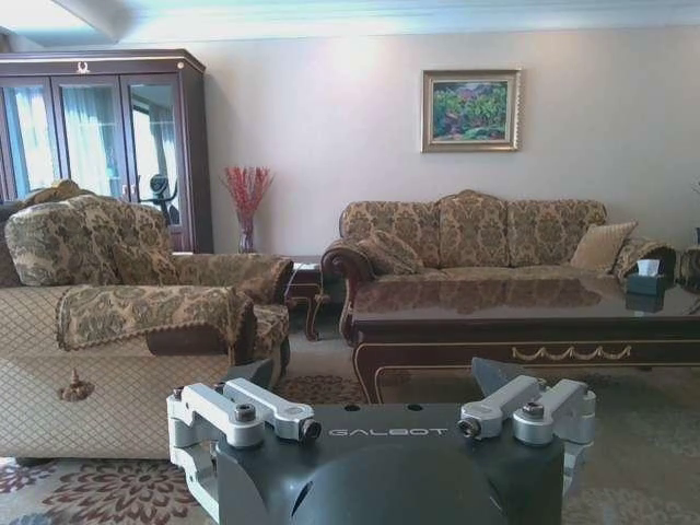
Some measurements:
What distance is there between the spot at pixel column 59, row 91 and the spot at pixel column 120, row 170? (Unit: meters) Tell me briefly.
Estimated: 0.69 m.

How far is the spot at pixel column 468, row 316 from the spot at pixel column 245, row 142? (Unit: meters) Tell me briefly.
~2.65 m

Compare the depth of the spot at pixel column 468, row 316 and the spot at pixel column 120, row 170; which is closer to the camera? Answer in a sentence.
The spot at pixel column 468, row 316 is nearer.

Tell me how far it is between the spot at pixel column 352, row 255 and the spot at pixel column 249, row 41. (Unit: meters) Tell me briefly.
Roughly 2.05 m.

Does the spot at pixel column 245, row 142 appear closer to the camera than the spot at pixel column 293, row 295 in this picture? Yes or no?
No

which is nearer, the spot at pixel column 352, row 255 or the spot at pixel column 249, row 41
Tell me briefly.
The spot at pixel column 352, row 255, I think.

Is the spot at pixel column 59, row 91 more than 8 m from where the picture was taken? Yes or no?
No

